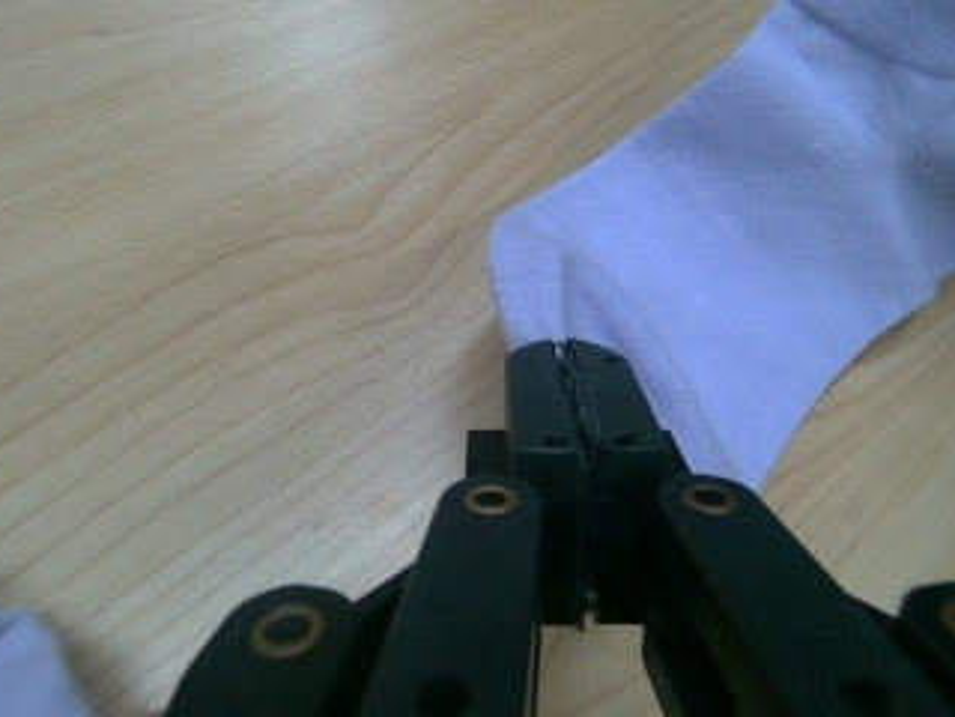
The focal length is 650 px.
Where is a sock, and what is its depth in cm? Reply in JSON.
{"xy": [858, 162], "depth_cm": 15.9}
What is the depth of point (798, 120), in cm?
15.5
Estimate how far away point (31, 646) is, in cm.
11.7
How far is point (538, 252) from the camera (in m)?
0.137
